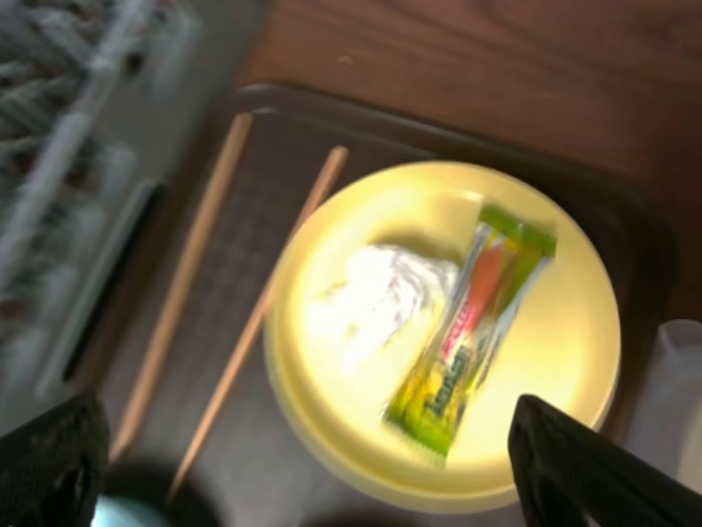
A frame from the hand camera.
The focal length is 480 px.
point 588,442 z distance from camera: 3.0 in.
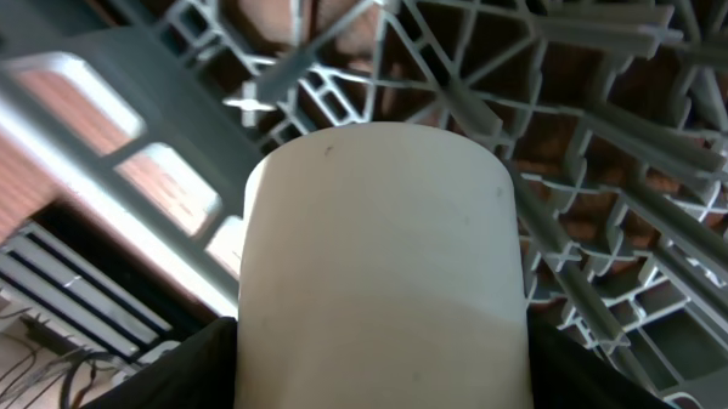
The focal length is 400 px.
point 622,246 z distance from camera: 9.0 in.
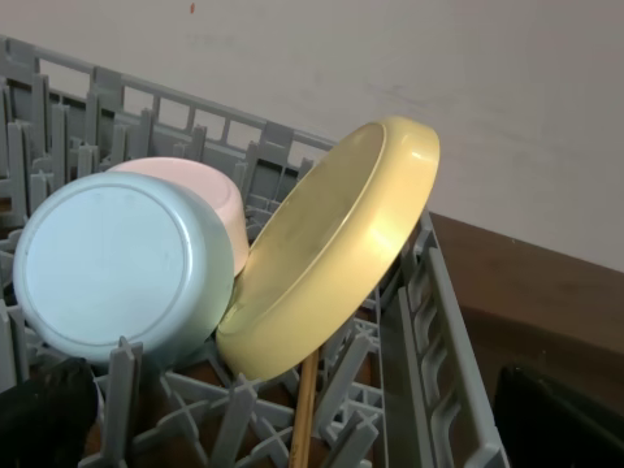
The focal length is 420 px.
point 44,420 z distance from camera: 3.0 in.
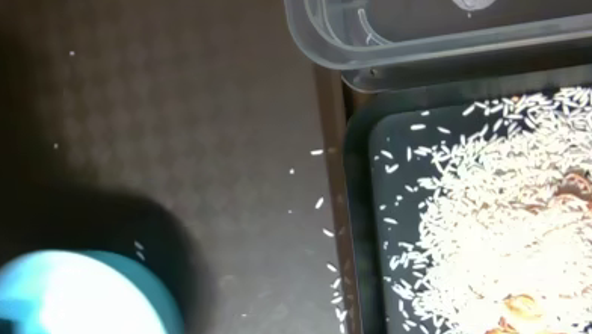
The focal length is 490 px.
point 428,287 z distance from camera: 10.2 in.
